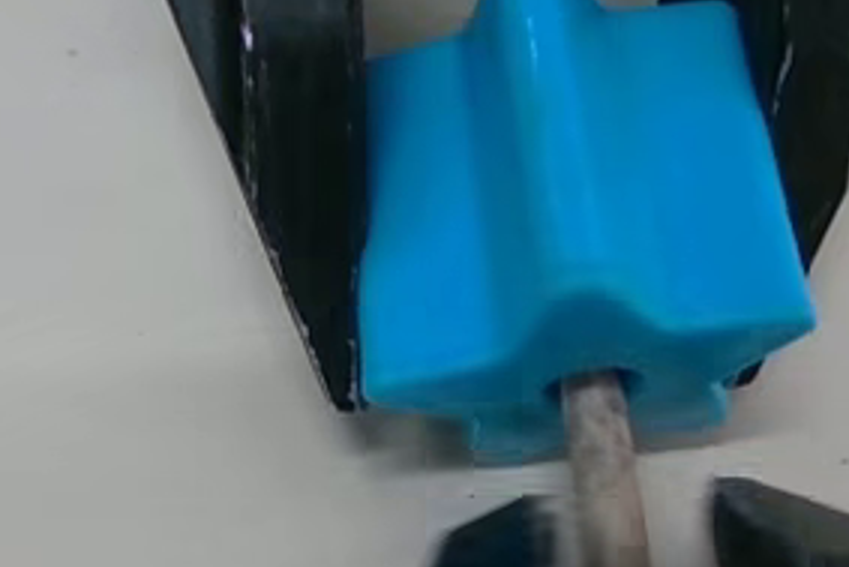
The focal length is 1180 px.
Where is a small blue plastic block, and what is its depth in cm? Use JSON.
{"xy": [577, 211], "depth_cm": 8.4}
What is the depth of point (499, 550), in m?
0.086
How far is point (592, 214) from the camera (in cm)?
8.4
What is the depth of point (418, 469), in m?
0.110
